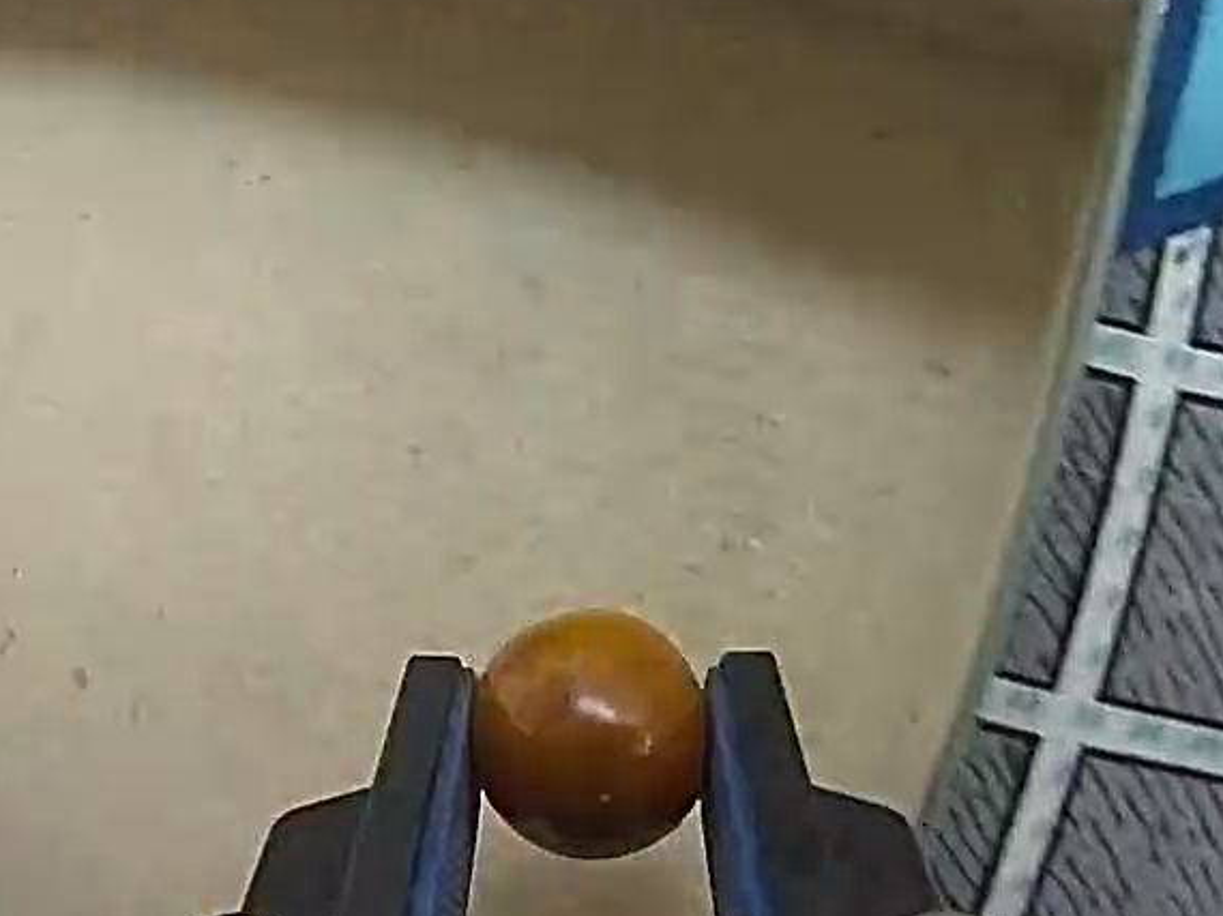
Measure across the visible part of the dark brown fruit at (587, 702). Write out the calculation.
Actual size ≈ 2.2 cm
Edges: (587, 610), (587, 857)
Size in pixels = 857 - 610 = 247 px
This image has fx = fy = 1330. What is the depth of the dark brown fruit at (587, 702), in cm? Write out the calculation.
Distance from the camera = focal length * actual size / size in pixels = 1330 * 2.2 / 247 = 11.8 cm
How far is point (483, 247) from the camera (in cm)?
16.2
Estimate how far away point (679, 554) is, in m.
0.152
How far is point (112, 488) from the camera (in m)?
0.173
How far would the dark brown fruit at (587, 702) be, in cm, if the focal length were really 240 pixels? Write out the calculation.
Distance from the camera = focal length * actual size / size in pixels = 240 * 2.2 / 247 = 2.1 cm
